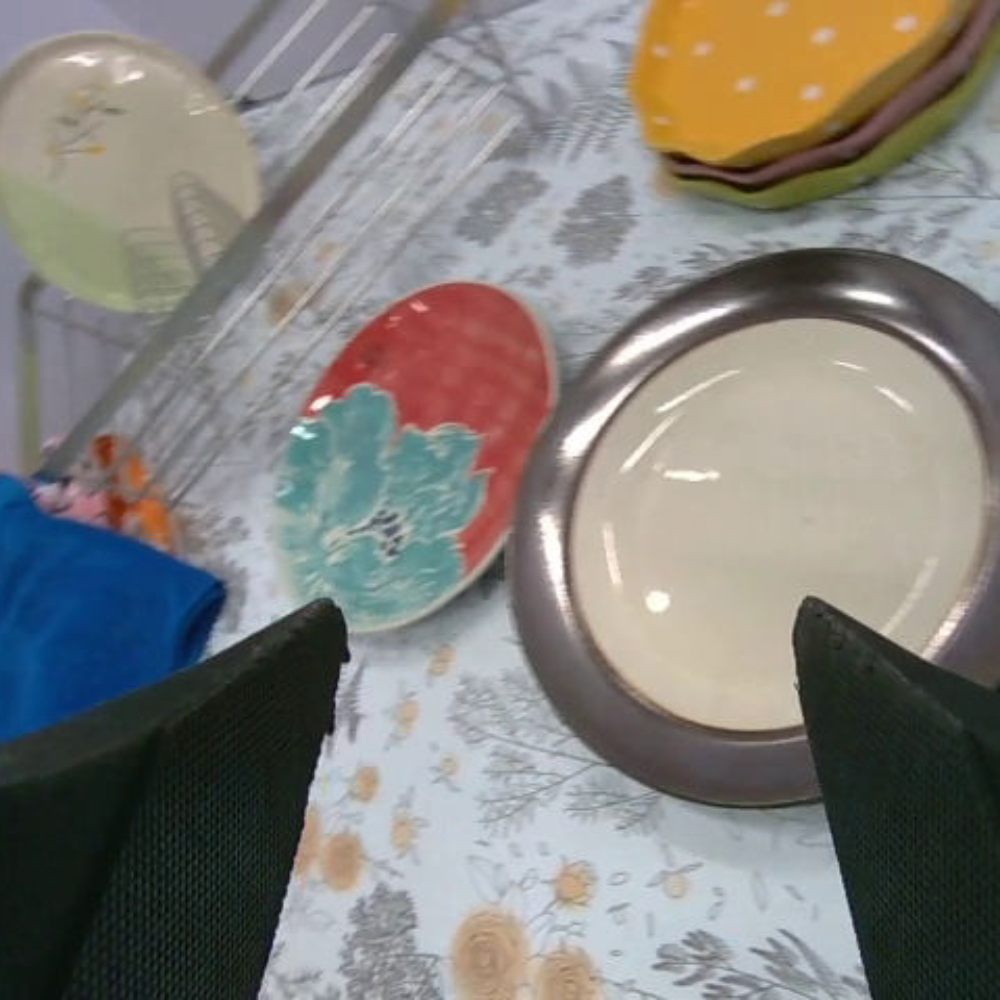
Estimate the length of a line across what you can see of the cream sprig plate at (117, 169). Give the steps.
True span: about 20.4 cm
Opposite edges: (28, 260), (192, 69)
Span in pixels = sqrt((192 - 28)^2 + (260 - 69)^2) = 252 px
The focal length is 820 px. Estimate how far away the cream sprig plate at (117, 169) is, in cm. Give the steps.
Distance = focal length * true span / span in pixels = 820 * 20.4 / 252 = 66.4 cm
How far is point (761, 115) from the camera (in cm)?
38.0
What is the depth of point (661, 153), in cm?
41.3
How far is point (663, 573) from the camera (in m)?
0.352
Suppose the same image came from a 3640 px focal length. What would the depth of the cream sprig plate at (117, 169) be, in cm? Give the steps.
Distance = focal length * true span / span in pixels = 3640 * 20.4 / 252 = 294.7 cm
